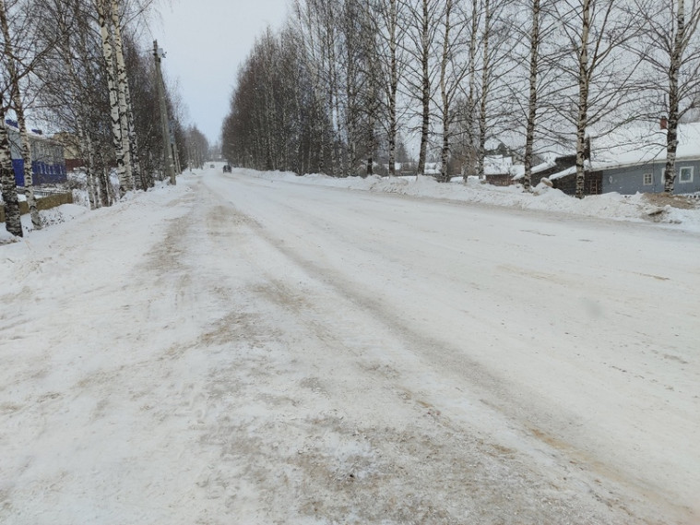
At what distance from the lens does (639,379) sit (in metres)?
2.17

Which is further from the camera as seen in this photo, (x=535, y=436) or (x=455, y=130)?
(x=455, y=130)

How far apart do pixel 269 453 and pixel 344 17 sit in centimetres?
2495

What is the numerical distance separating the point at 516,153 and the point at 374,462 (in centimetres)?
1822

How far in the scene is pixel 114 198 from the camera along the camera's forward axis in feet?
81.6

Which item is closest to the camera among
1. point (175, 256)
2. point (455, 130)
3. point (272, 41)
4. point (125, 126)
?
point (175, 256)

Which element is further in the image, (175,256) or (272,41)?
(272,41)

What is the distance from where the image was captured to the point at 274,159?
40130 mm

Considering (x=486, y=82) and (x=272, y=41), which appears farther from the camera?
(x=272, y=41)

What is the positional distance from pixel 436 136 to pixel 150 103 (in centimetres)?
2271

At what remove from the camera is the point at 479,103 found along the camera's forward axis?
63.8 feet

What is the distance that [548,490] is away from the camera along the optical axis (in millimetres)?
1480

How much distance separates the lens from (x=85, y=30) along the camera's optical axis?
15.5m

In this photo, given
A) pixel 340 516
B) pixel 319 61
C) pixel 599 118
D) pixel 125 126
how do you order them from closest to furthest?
1. pixel 340 516
2. pixel 599 118
3. pixel 125 126
4. pixel 319 61

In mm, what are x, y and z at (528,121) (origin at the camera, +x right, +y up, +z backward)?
(6362, 5023, -14540)

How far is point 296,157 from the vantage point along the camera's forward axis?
3891 cm

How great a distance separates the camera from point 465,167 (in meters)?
22.6

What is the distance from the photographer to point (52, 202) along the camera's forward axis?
61.2ft

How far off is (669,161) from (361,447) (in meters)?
16.4

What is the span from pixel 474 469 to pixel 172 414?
1.36m

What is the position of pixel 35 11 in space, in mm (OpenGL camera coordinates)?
(-8252, 6583, -10733)

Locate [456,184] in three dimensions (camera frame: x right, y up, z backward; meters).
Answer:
(3.82, 2.83, -14.72)

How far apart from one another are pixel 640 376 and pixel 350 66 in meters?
23.9
